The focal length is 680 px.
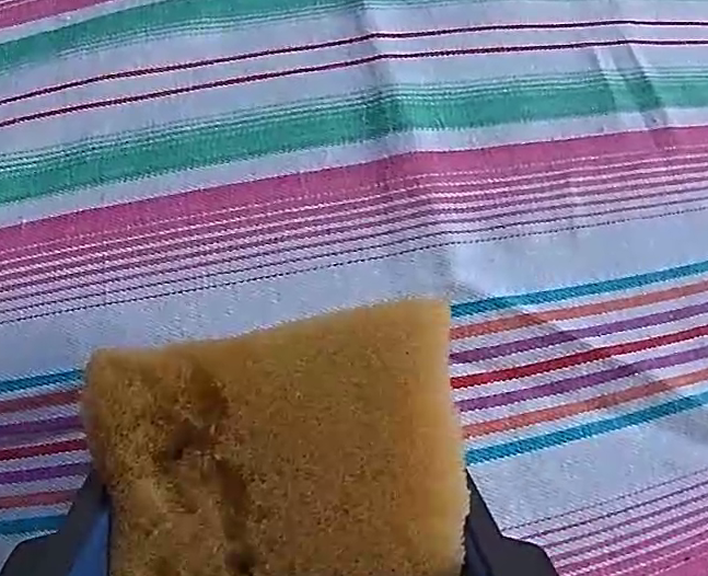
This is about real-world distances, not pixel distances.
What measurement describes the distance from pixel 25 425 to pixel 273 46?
112mm

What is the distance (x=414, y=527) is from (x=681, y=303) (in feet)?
0.307

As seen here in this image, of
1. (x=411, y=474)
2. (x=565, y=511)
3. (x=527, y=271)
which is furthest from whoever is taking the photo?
(x=527, y=271)

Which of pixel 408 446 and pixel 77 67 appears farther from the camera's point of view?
pixel 77 67

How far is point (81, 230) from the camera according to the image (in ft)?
0.471

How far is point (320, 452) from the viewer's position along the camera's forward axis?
0.309 feet

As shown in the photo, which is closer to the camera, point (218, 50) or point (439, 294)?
point (439, 294)

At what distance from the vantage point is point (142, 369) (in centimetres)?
10.0

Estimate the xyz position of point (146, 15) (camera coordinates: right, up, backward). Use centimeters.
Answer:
(-5.6, 7.6, -16.9)

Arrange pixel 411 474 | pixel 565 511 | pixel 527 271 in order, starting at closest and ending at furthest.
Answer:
pixel 411 474, pixel 565 511, pixel 527 271

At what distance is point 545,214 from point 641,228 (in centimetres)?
2.6

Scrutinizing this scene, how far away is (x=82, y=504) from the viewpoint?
0.312 feet

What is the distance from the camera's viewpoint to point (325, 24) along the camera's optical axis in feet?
0.562

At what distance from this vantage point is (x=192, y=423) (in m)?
0.097

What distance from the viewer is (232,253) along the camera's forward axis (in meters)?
0.144

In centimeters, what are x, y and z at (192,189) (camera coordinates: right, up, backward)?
(-3.7, 2.3, -14.9)

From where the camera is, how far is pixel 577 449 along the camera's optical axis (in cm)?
13.2

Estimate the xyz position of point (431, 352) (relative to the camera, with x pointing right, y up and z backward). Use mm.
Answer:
(12, -10, -101)

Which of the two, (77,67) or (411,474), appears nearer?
(411,474)

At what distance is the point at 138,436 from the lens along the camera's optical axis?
0.320 ft

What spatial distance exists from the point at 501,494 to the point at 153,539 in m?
0.069

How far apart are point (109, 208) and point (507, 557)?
0.112 m

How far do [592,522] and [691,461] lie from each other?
2.8 centimetres
